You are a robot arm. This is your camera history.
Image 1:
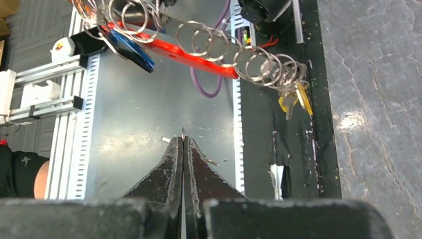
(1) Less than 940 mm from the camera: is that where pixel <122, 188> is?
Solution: yes
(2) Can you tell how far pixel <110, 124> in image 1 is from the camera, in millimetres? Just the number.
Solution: 646
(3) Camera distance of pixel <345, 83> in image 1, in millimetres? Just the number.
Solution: 480
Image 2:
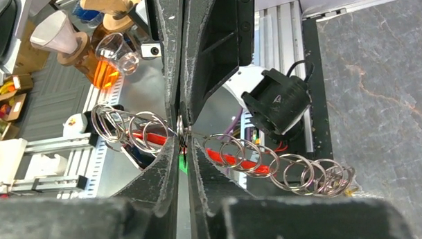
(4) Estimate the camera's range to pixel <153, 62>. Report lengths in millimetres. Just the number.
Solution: 789
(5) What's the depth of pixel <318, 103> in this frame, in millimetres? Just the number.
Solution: 556
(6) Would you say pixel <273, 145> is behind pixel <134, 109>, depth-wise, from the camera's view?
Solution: no
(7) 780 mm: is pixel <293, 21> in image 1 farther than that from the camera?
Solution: no
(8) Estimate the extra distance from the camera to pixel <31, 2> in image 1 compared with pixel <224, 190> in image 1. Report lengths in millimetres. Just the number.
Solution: 2285
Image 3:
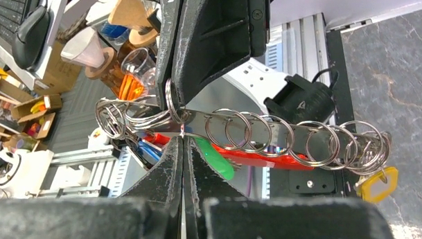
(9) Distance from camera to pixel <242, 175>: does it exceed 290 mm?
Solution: yes
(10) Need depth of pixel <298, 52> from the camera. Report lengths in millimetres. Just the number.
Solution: 657
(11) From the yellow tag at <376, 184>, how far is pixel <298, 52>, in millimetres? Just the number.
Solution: 318
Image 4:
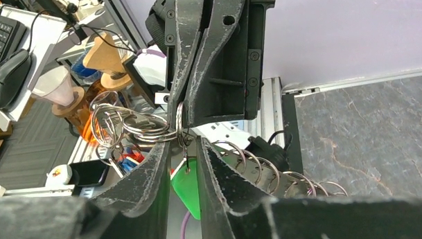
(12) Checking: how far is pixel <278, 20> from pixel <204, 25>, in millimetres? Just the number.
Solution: 503
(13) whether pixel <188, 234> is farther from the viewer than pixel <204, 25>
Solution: yes
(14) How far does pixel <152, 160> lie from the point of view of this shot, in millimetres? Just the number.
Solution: 110
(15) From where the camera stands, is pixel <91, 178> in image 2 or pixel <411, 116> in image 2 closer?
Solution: pixel <411, 116> in image 2
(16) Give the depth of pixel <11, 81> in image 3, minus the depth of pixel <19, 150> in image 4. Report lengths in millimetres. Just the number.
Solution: 509
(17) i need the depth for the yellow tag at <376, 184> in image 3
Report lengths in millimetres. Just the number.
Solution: 456
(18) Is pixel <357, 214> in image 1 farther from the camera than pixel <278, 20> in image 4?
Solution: no
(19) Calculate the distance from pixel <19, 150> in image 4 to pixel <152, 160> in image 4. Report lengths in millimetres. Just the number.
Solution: 2665
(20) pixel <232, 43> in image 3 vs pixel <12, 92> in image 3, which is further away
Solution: pixel <12, 92> in image 3
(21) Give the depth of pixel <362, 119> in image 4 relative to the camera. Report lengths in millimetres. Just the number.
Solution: 629
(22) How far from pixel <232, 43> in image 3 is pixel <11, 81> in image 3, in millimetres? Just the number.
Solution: 3309
